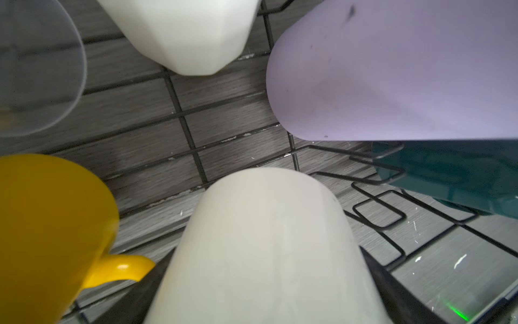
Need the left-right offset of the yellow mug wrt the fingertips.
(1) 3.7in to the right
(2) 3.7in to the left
(2)
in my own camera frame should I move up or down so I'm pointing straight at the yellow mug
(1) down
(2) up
(2)
